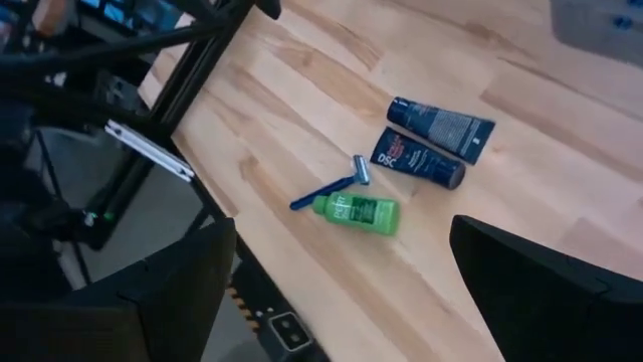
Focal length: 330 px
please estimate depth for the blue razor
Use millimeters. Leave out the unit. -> 367
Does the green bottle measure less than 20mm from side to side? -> No.
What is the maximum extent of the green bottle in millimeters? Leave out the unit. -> 100
